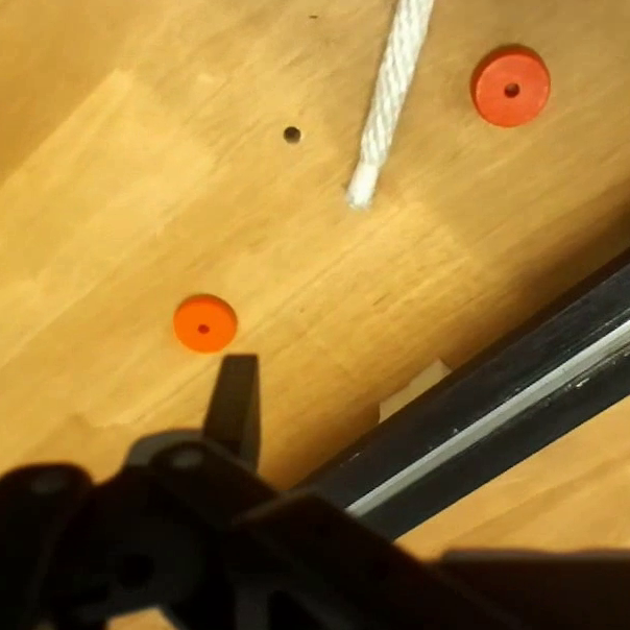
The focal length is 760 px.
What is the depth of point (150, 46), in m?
0.38
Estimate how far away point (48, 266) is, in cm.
45.6
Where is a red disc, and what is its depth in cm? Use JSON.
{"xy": [511, 80], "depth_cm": 37.5}
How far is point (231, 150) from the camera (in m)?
0.41
